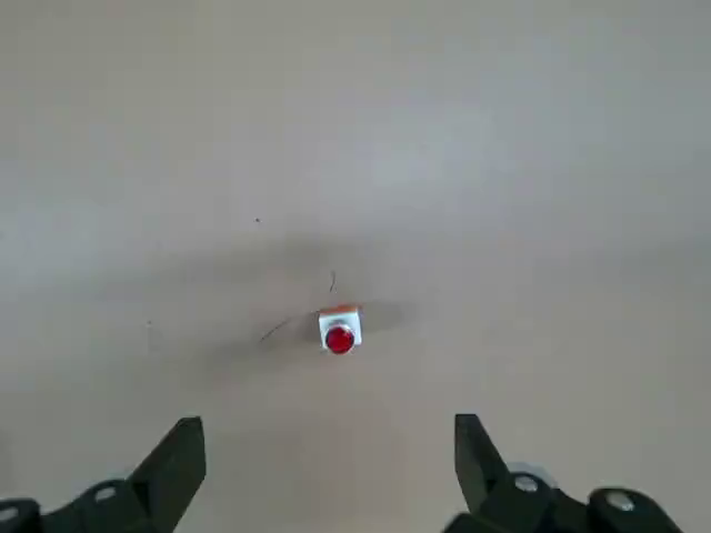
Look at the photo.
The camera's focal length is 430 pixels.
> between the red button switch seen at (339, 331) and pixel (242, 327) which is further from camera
It would be pixel (242, 327).
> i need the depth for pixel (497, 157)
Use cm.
I'd estimate 43.1 centimeters.
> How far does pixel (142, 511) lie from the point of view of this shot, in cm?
It's roughly 9.6 centimeters from the lens.
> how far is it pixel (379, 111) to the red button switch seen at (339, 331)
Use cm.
They're about 21.8 centimeters apart.
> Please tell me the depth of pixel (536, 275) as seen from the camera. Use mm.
Estimated at 448 millimeters.
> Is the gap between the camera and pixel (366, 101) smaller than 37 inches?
yes
